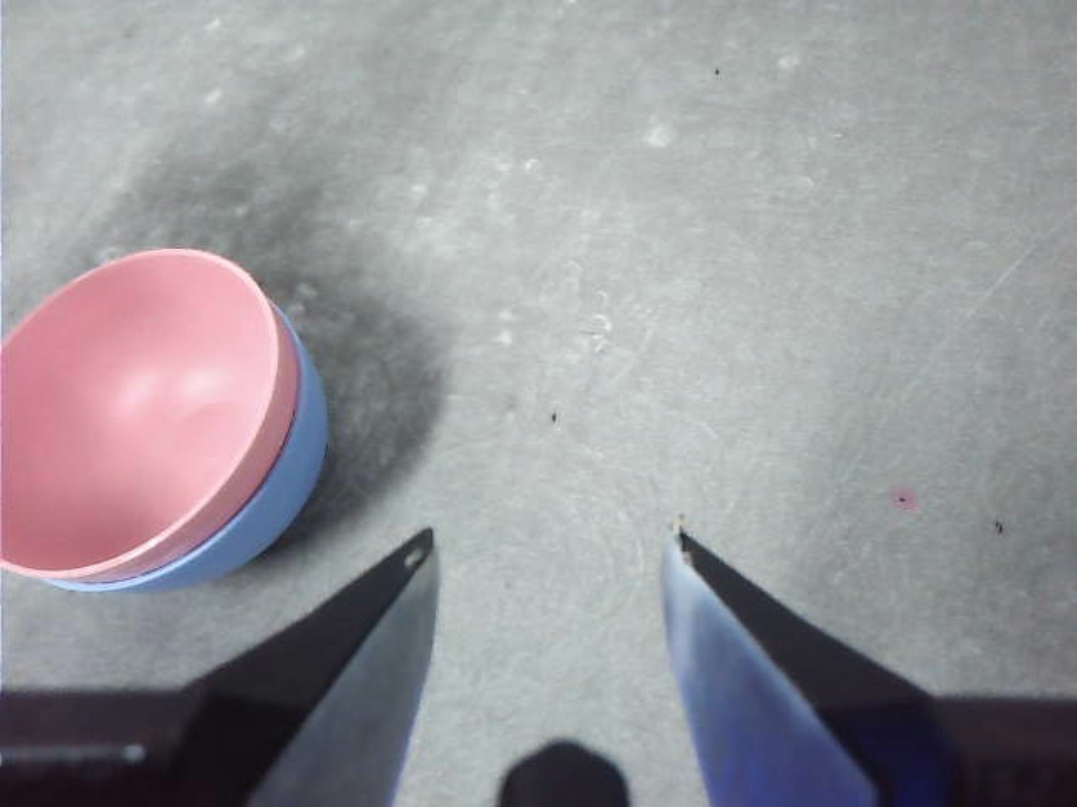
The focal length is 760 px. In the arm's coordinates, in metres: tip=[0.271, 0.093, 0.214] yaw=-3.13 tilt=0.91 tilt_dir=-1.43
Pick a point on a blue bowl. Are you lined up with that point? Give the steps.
Blue bowl: at (271, 495)
Where the gripper would land if lowered vertically: (629, 719)
Error right in the picture ≈ -0.130 m
Error up in the picture ≈ 0.073 m
Picture right, in the arm's axes = (cos(yaw), sin(yaw)) = (cos(-3.13), sin(-3.13)) = (-1.000, -0.012)
Picture up, in the arm's axes = (-sin(yaw), cos(yaw)) = (0.012, -1.000)
Move = error right * picture right + error up * picture up = -0.130 * (-1.000, -0.012) + 0.073 * (0.012, -1.000) = (0.131, -0.071) m
Target = tip + move = (0.271, 0.093) + (0.131, -0.071) = (0.402, 0.022) m
Distance to move = sqrt(0.131^2 + (-0.071)^2) = 0.149 m
Lined up (within 0.02 m)? 0.149 >= 0.02, so no
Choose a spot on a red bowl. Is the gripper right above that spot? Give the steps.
Red bowl: at (137, 406)
Where the gripper would land if lowered vertically: (629, 719)
Error right in the picture ≈ -0.236 m
Error up in the picture ≈ 0.146 m
Picture right, in the arm's axes = (cos(yaw), sin(yaw)) = (cos(-3.13), sin(-3.13)) = (-1.000, -0.012)
Picture up, in the arm's axes = (-sin(yaw), cos(yaw)) = (0.012, -1.000)
Move = error right * picture right + error up * picture up = -0.236 * (-1.000, -0.012) + 0.146 * (0.012, -1.000) = (0.238, -0.143) m
Target = tip + move = (0.271, 0.093) + (0.238, -0.143) = (0.509, -0.050) m
Distance to move = sqrt(0.238^2 + (-0.143)^2) = 0.278 m
Lined up (within 0.02 m)? 0.278 >= 0.02, so no
